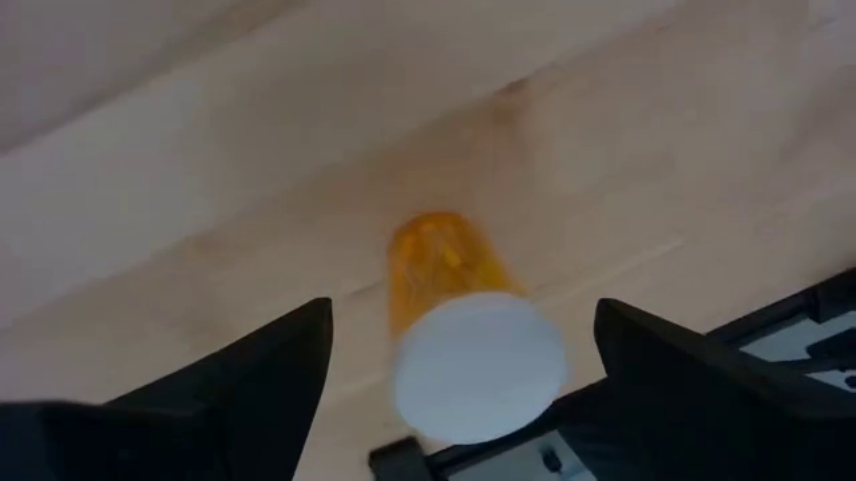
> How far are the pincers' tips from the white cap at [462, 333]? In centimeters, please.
0.7
